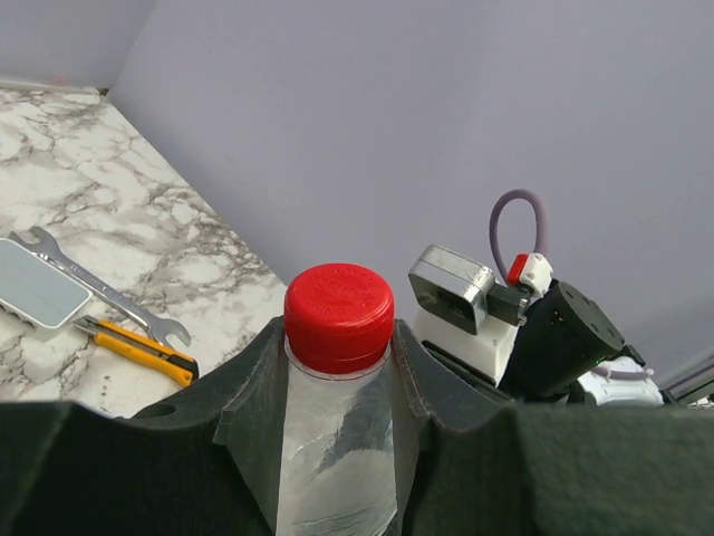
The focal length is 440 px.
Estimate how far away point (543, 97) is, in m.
0.62
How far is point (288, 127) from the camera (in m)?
0.74
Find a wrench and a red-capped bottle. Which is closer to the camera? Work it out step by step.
Wrench: at (46, 248), depth ≈ 49.0 cm
Red-capped bottle: at (338, 490), depth ≈ 15.3 cm
Depths: 15.3 < 49.0
Closer to the camera: red-capped bottle
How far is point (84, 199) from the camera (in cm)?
58.6
